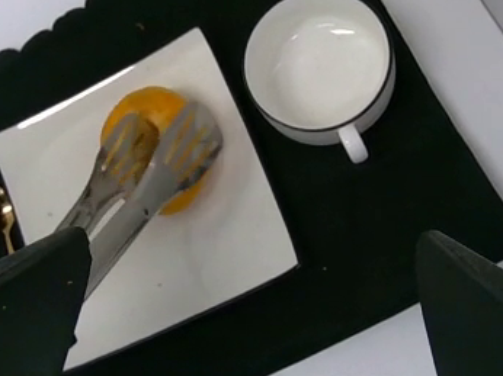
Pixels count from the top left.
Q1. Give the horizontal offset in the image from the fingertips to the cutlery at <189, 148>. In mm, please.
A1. 55 mm left

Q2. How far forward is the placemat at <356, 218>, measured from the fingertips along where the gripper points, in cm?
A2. approximately 16.1 cm

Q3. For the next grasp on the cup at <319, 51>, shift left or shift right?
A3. right

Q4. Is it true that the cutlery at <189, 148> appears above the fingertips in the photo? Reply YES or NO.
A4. YES

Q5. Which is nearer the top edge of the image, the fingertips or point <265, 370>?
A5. the fingertips

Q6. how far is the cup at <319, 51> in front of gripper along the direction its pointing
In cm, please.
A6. approximately 26.9 cm

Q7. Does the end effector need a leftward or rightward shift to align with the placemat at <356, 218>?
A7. right

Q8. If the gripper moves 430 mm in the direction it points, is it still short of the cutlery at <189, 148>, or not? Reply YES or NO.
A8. NO

